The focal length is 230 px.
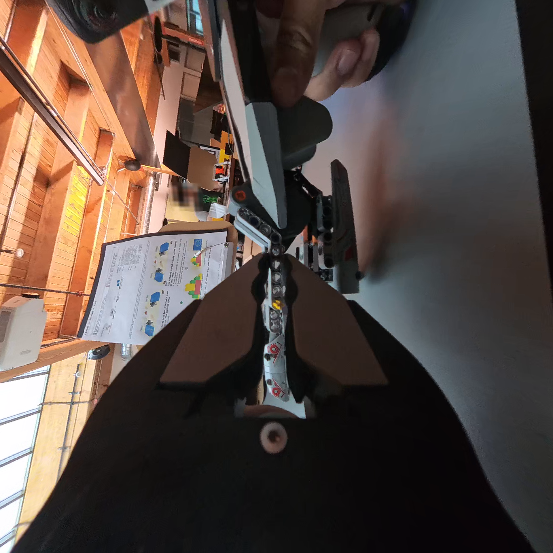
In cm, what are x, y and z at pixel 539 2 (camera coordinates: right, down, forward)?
(10.1, -10.5, 8.9)

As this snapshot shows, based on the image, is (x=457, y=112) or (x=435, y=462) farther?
(x=457, y=112)

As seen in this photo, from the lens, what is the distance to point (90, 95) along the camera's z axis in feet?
13.78

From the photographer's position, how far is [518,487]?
0.259ft

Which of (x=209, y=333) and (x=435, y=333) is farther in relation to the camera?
(x=435, y=333)

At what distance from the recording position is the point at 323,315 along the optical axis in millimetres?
87

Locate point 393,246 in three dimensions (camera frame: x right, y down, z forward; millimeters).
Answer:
(73, -19, 146)

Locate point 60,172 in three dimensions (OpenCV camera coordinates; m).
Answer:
(-3.717, -1.791, 3.990)

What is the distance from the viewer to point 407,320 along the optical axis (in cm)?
13.0

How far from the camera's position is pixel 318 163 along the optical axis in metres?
0.27

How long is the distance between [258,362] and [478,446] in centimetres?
9.5

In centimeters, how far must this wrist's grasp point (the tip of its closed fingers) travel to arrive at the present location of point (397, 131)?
11.4

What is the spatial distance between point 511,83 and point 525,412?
126 millimetres

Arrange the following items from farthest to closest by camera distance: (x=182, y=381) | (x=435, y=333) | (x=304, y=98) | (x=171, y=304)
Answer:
(x=171, y=304) → (x=304, y=98) → (x=435, y=333) → (x=182, y=381)

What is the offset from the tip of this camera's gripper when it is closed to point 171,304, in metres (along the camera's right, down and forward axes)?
(-0.254, 0.084, 0.411)

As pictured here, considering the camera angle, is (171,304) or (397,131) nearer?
(397,131)

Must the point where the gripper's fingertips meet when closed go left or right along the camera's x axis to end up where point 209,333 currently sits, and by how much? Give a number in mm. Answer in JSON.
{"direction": "left", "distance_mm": 23}

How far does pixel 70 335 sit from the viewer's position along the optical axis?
456.1cm

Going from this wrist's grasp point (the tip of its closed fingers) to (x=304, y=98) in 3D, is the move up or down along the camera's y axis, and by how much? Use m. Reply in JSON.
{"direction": "up", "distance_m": 0.089}

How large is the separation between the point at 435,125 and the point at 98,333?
78.3cm

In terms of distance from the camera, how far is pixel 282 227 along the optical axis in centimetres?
14.2

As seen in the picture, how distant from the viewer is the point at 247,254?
2.376 feet

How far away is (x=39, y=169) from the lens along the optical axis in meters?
3.68

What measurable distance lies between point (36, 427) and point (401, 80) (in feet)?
22.09

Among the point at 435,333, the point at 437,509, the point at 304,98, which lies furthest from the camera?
the point at 304,98

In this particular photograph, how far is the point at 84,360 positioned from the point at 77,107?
4.81 meters

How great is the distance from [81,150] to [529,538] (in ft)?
18.51
